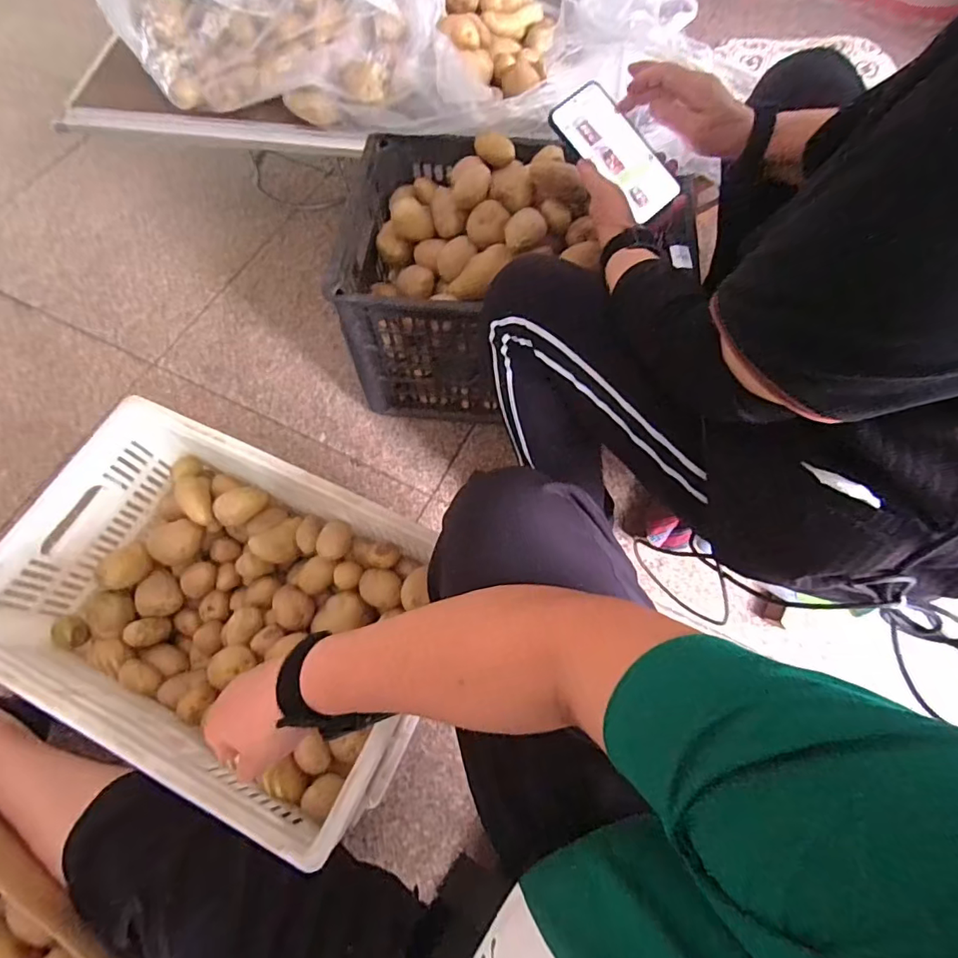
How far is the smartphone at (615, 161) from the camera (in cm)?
57.0
